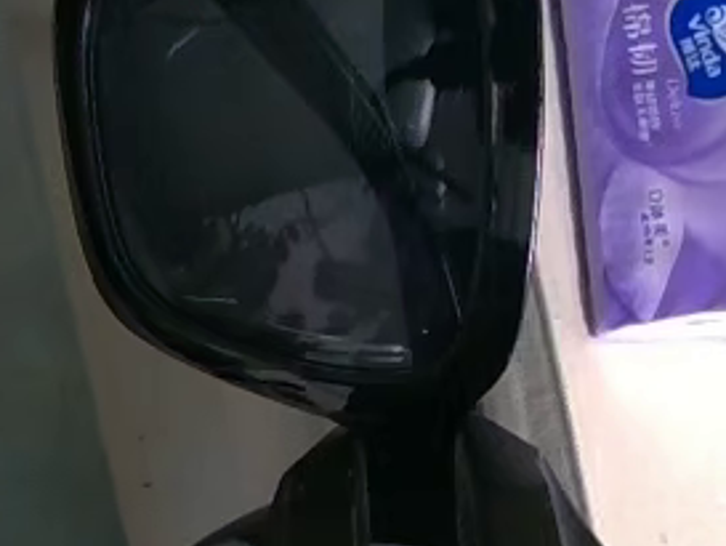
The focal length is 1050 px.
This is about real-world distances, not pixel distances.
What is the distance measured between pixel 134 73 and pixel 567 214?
166 millimetres

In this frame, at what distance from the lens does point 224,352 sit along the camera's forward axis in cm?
11.8

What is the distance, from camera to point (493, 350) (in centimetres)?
11.4

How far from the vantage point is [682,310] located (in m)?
0.237

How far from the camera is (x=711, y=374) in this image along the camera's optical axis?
29.4 centimetres

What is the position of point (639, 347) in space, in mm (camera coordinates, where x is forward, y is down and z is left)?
(274, 20, -72)

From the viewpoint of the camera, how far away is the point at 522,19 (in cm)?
10.6

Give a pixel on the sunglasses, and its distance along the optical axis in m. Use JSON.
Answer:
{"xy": [293, 166], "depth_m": 0.114}

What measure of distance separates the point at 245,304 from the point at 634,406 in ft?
0.574

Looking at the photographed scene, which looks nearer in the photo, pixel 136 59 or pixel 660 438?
pixel 136 59

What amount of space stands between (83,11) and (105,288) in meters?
0.030

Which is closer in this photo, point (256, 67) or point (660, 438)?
point (256, 67)

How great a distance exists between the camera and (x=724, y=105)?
23.3 cm

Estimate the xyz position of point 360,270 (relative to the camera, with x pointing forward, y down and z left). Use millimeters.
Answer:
(114, 0, 0)

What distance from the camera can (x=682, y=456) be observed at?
278mm

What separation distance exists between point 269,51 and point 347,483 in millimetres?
46

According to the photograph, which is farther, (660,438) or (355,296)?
(660,438)

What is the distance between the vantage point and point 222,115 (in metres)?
0.115
